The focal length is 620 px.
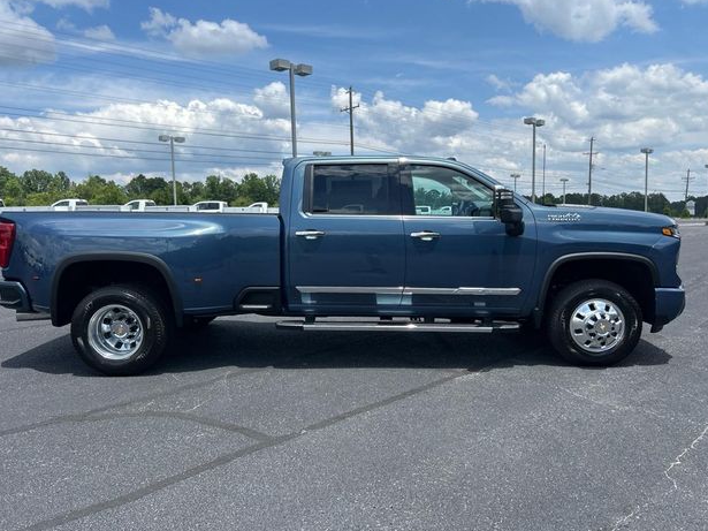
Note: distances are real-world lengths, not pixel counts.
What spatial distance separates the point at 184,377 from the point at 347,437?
84.4 inches

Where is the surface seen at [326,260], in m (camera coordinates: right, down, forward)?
(-0.26, -0.04, 5.81)

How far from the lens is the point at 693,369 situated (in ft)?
19.6

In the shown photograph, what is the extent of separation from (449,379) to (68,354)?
406cm

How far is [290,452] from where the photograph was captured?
405 centimetres

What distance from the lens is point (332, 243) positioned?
5783 millimetres

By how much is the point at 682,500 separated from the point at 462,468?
119 centimetres

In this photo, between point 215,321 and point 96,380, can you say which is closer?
point 96,380

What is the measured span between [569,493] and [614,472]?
44 centimetres

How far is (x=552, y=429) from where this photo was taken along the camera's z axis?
4.43 meters

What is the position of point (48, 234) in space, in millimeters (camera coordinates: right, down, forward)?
(-2766, -282, 5637)

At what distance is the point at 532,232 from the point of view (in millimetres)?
5806

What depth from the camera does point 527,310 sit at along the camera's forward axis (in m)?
5.93

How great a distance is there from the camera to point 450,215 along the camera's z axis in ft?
19.4

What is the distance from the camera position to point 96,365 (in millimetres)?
5747

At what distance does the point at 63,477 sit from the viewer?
371 cm

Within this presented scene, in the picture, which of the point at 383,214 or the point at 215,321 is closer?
the point at 383,214

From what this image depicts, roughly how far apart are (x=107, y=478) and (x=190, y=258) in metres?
2.36

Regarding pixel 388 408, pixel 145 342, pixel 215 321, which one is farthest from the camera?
pixel 215 321

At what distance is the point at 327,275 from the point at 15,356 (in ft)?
11.6

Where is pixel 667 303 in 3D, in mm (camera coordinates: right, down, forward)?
(2939, 356, 5876)

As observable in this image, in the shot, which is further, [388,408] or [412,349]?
[412,349]

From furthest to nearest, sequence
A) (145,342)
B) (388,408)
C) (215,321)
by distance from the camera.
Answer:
(215,321) → (145,342) → (388,408)
